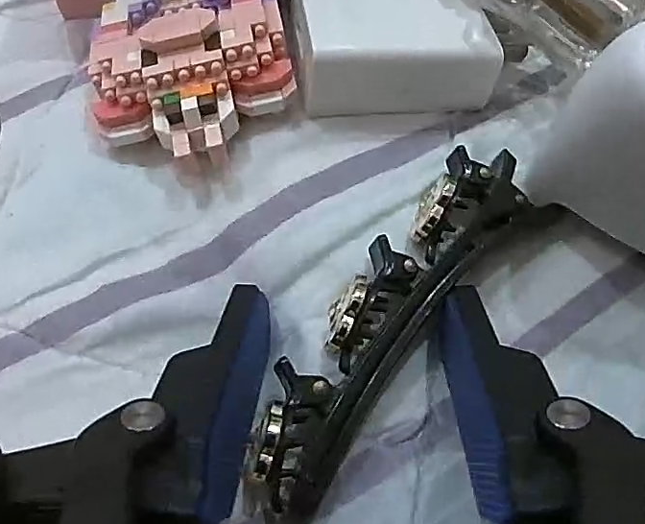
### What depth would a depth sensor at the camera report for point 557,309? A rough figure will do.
about 122mm

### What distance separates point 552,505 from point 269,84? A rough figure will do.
about 108mm

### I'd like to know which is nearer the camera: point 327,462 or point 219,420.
point 219,420

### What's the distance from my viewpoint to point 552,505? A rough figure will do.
about 69mm

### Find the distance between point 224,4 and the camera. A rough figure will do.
about 137mm

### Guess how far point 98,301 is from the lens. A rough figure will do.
about 124mm

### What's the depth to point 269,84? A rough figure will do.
about 135mm

